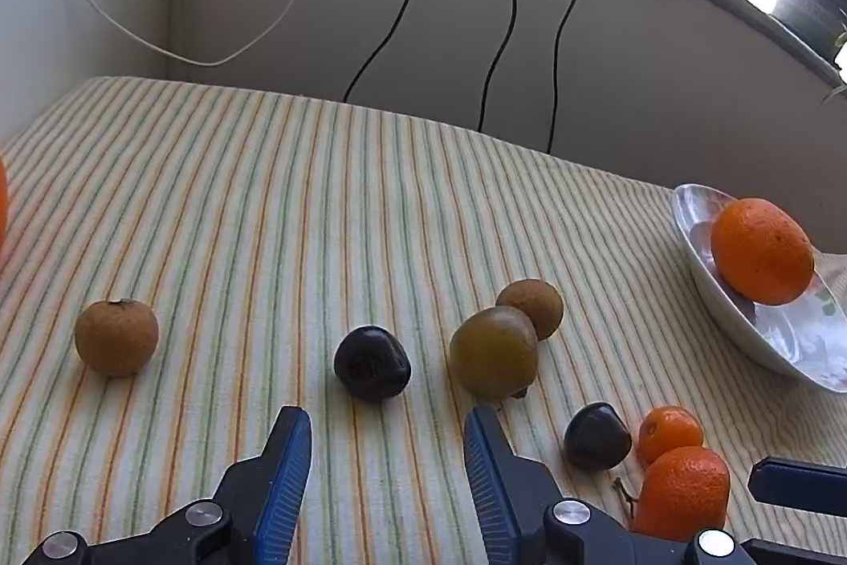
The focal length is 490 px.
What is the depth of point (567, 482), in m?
0.152
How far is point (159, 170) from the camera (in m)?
0.213
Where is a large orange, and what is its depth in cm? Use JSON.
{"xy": [760, 246], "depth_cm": 22.2}
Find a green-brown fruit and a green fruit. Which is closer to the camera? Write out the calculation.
Green-brown fruit: at (114, 336), depth ≈ 13.2 cm
Green fruit: at (493, 358), depth ≈ 15.9 cm
Depths: 13.2 < 15.9
Closer to the camera: green-brown fruit
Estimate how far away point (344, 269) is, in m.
0.199
